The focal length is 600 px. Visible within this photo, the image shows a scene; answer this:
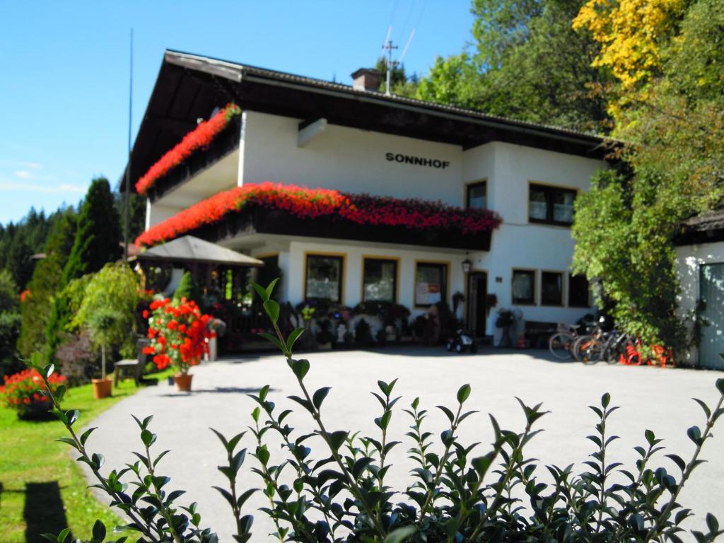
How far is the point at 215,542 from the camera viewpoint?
168 centimetres

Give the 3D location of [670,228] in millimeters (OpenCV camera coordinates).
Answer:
(7052, -977, 13719)

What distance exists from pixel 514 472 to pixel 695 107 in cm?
1444

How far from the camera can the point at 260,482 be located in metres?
5.08

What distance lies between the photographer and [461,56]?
122 ft

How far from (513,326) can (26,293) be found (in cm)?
2000

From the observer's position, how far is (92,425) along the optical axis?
765cm

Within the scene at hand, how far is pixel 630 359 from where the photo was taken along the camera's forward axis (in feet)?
47.2

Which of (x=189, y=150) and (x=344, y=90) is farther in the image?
(x=189, y=150)

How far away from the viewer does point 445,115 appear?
59.8 feet

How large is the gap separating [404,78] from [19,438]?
167 ft

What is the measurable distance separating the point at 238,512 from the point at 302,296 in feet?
53.9

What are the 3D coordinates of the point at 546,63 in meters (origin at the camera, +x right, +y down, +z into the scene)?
(9.08, -10.23, 29.48)

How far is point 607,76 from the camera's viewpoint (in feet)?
96.4

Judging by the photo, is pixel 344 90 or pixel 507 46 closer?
pixel 344 90

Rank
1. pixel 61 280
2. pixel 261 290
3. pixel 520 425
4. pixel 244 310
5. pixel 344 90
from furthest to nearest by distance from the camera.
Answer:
pixel 61 280, pixel 244 310, pixel 344 90, pixel 520 425, pixel 261 290

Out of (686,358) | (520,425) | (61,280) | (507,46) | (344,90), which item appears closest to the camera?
(520,425)

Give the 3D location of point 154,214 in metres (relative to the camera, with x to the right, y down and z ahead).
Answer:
(-9.75, -2.67, 28.20)

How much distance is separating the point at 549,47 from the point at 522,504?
2906 centimetres

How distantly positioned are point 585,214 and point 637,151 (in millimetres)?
2116

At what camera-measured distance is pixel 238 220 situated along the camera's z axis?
56.5 ft

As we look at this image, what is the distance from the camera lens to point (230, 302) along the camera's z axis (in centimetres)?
1925
